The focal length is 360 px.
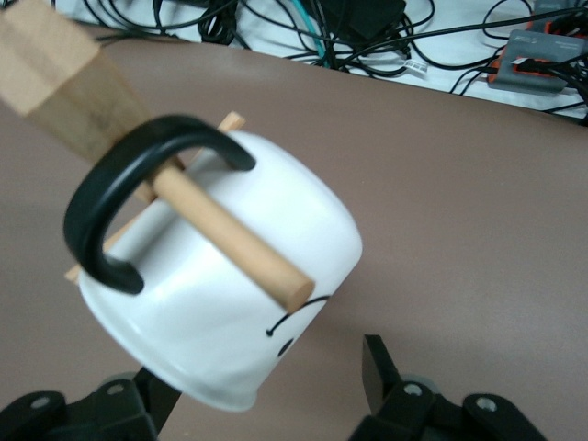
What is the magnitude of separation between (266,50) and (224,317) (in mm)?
453

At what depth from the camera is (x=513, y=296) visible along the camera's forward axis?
41.8 centimetres

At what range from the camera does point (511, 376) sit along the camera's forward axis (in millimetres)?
398

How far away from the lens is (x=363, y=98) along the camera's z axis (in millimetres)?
467

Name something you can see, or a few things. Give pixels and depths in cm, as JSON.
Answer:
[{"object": "cup", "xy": [220, 285], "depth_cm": 12.2}]

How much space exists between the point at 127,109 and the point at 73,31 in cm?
2.3

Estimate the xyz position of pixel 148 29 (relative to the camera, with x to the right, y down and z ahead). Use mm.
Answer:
(-199, -261, 474)

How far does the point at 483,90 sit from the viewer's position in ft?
1.58

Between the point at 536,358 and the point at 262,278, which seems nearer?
the point at 262,278

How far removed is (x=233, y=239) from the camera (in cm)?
8.8

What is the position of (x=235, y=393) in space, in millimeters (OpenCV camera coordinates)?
(-23, 63, 131)

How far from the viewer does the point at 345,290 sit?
0.41m

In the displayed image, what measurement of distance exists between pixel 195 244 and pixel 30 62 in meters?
0.07

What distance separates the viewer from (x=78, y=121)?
3.73 inches

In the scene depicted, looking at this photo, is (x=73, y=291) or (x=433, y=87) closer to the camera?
(x=73, y=291)

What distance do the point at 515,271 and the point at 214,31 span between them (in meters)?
0.49

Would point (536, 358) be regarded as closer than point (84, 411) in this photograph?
No

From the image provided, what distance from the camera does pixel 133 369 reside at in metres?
0.39
